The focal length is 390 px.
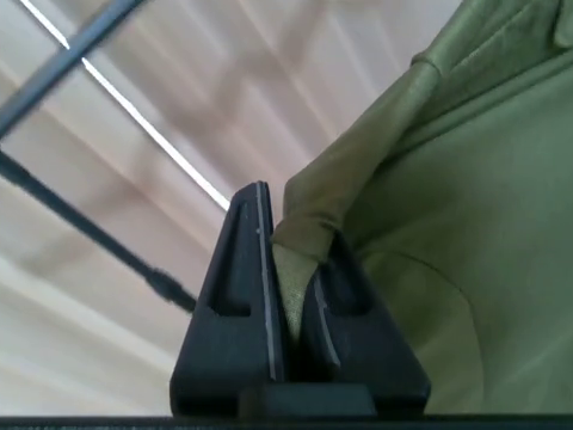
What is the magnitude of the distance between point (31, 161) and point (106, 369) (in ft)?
2.090

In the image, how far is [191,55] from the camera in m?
0.690

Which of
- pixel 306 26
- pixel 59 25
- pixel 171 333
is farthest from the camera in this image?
pixel 171 333

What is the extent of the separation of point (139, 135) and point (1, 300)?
19.55 inches

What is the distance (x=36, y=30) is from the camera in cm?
57.8

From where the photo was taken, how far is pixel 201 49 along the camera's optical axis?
688 millimetres

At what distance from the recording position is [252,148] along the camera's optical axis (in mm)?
833

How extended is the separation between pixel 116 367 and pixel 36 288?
0.353m

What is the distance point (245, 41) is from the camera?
709 mm

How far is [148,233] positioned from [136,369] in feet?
1.571

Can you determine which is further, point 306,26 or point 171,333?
point 171,333

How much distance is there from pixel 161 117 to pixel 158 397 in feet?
2.897

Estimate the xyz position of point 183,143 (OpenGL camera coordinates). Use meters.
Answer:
(-0.208, 0.142, -0.763)

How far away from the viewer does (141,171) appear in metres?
0.765

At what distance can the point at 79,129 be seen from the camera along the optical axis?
2.243 ft

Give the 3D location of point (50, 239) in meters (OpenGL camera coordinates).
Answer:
(-0.491, -0.051, -0.763)

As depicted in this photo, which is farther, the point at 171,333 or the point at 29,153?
the point at 171,333

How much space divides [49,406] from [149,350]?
0.326m

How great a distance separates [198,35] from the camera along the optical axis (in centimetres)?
67.5

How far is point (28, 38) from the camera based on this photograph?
0.581 m

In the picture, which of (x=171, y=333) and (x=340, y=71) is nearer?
(x=340, y=71)

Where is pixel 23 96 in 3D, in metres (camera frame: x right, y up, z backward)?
(-0.268, 0.122, -0.370)

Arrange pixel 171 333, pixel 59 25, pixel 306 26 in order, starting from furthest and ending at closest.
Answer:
pixel 171 333
pixel 306 26
pixel 59 25
